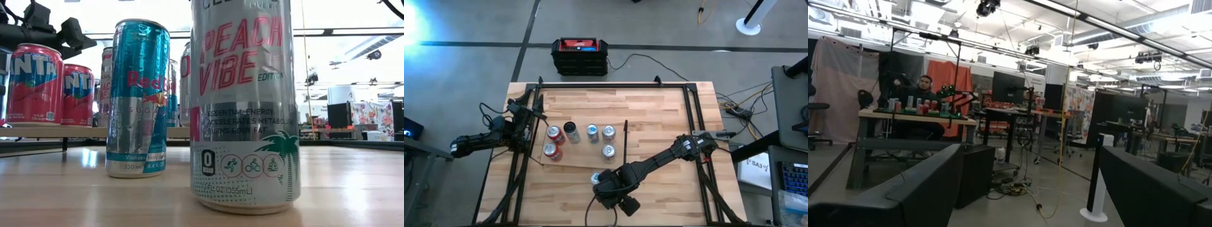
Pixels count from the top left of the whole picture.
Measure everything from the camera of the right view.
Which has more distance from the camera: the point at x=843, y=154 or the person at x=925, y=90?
the point at x=843, y=154
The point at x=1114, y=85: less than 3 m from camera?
no
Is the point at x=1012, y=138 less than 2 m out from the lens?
no
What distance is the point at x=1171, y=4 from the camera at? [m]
about 3.55 m
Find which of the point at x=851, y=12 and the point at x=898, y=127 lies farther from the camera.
the point at x=851, y=12
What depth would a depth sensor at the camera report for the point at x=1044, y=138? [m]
about 3.90 m
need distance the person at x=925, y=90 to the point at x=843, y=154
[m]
about 1.93 m
